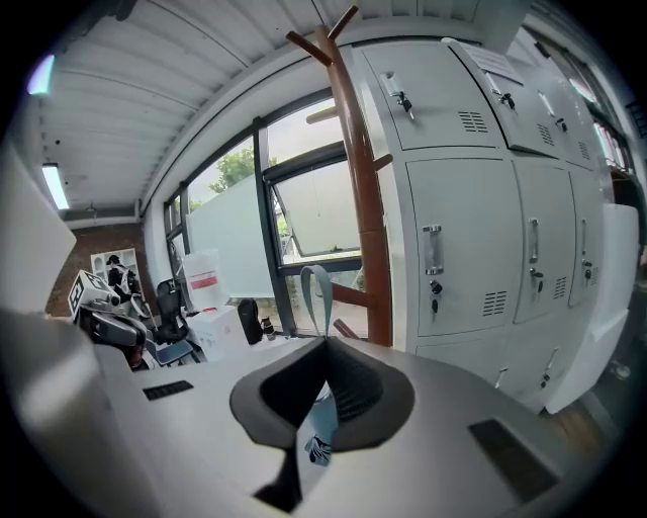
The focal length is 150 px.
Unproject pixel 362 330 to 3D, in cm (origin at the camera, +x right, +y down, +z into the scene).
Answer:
(33.5, 62.4, 129.6)

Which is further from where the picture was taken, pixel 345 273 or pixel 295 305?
pixel 295 305

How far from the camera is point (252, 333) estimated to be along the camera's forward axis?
1422 mm

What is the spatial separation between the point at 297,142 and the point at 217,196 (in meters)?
1.159

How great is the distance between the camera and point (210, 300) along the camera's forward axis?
1.026 m

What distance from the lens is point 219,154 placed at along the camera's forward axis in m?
1.470

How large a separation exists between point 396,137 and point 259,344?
1.819 m

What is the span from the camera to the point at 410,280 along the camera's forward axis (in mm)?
328

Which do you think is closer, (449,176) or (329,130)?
(449,176)

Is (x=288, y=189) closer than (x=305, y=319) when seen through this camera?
Yes

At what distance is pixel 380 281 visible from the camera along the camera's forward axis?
0.184m

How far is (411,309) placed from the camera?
0.336 meters

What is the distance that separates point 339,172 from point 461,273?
3.802 feet

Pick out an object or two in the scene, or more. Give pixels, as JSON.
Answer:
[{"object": "pale blue folded umbrella", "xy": [315, 419]}]

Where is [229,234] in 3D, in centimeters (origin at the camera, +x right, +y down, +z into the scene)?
(-106.8, -30.3, 154.6)

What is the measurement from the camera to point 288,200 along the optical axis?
4.469ft

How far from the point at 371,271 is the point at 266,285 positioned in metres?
1.446

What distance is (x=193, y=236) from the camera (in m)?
1.874
